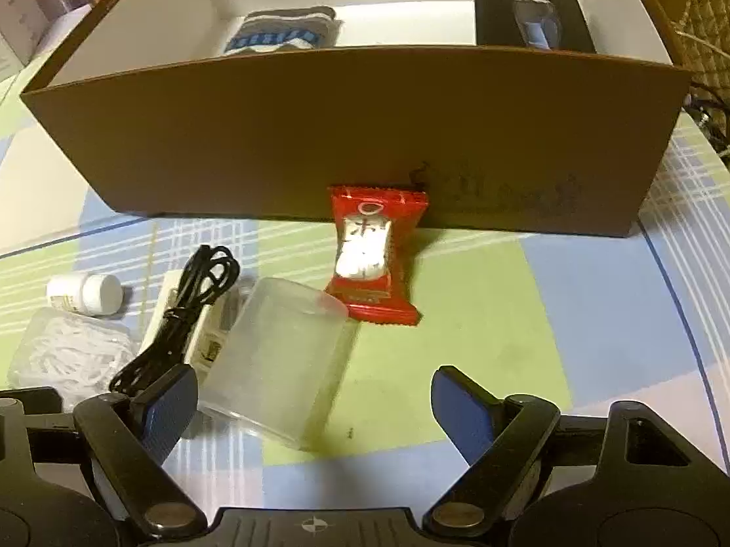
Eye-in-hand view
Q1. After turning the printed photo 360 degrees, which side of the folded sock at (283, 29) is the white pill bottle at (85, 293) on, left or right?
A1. Left.

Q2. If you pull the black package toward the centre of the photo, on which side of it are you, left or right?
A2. Left.

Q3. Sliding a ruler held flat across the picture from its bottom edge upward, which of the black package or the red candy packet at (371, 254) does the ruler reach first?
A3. The red candy packet.

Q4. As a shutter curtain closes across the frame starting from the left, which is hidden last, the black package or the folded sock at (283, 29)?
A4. The black package.

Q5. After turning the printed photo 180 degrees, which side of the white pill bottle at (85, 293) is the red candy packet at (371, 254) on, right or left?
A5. Left.

